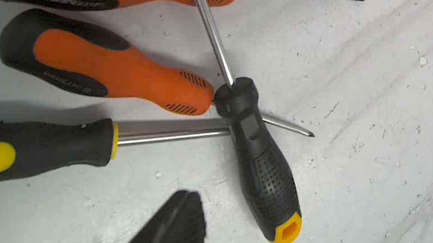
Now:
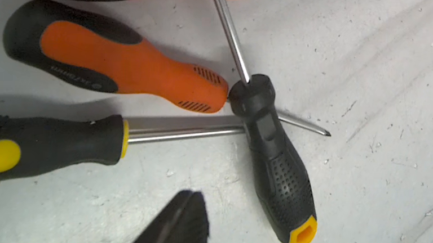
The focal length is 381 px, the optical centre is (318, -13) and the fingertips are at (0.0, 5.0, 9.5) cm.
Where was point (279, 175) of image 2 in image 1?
[264, 173]
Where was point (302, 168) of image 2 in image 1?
[286, 166]
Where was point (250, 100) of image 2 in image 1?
[234, 101]
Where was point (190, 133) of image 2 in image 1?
[178, 135]
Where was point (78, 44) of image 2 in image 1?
[70, 51]
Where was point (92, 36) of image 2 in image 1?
[83, 44]
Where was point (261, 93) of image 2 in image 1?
[244, 94]
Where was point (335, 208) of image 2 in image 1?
[320, 207]
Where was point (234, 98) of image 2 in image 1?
[218, 100]
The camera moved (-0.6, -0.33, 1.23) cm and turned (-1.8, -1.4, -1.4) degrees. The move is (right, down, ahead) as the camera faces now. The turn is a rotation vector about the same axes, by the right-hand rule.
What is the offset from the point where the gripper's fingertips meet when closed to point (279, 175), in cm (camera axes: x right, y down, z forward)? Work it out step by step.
Match in image 1: (264, 173)
Lens distortion: small
Corrected for the turn = (264, 173) rotated by (1.8, 1.4, 1.4) degrees = (270, 157)
Parallax in y = 157 − 175 = -18 px
Pixels from centre = 157 − (-13) = 170 px
Depth = (focal length × move down − pixels from centre × move ahead) ÷ parallax = (381 × (-0.33) − 170 × 1.23) ÷ (-18) = (-125.73 − 209.1) ÷ (-18) = -334.83 ÷ (-18) = 18.6 cm
Right of the camera ≈ -1.9 cm
Down from the camera ≈ 8.7 cm
Offset = (right, down, depth) − fingertips = (-1.9, 8.7, 18.6) − (0.0, 5.0, 9.5) = (-1.9, 3.7, 9.1) cm
Between the fingers? no
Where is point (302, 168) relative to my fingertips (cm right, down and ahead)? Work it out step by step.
Match in image 1: (286, 166)
Lens distortion: small
Corrected for the turn = (286, 166) rotated by (1.8, 1.4, 1.4) degrees = (292, 151)
Parallax in y = 151 − 168 = -17 px
Pixels from centre = 151 − (-13) = 164 px
Depth = (focal length × move down − pixels from centre × move ahead) ÷ parallax = (381 × (-0.33) − 164 × 1.23) ÷ (-17) = (-125.73 − 201.72) ÷ (-17) = -327.45 ÷ (-17) = 19.3 cm
Right of the camera ≈ -0.9 cm
Down from the camera ≈ 8.6 cm
Offset = (right, down, depth) − fingertips = (-0.9, 8.6, 19.3) − (0.0, 5.0, 9.5) = (-0.9, 3.6, 9.8) cm
Between the fingers? no
